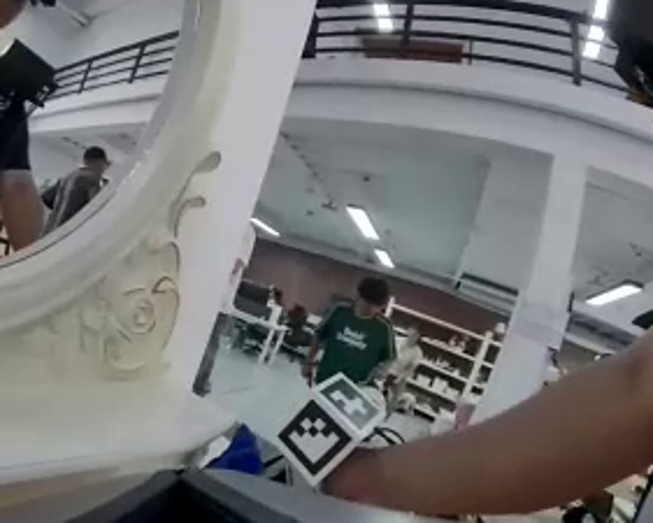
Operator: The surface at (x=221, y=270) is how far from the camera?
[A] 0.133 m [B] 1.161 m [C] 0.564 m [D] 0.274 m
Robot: [C]
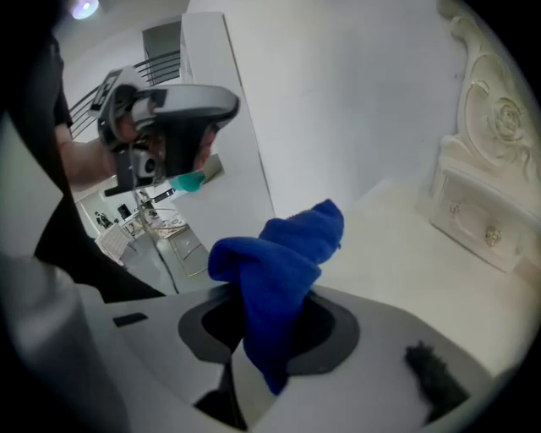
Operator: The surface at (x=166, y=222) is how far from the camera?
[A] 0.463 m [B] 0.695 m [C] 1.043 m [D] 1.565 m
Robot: [C]
